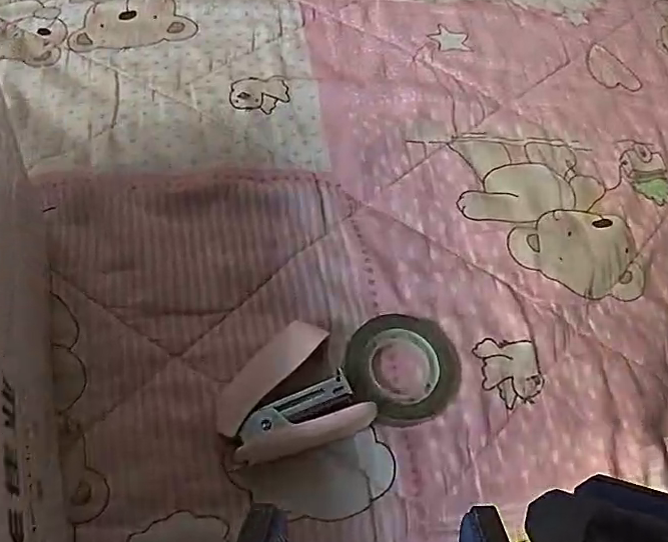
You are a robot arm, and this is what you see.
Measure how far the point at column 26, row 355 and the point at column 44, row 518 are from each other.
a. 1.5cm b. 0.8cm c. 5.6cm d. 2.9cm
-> c
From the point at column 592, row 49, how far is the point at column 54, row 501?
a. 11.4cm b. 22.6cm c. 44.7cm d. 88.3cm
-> c
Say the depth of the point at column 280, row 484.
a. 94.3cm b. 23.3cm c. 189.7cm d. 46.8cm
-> b
